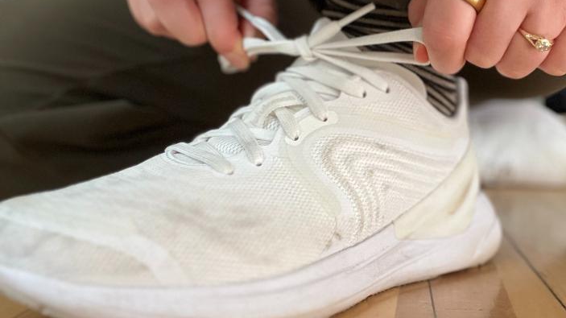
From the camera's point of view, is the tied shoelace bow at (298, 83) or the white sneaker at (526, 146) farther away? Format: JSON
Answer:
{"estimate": "white sneaker"}
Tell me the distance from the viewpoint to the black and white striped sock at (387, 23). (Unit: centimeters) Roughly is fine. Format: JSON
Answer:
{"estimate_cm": 46}
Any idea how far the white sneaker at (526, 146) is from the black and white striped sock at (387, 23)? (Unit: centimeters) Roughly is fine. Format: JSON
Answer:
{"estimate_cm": 40}
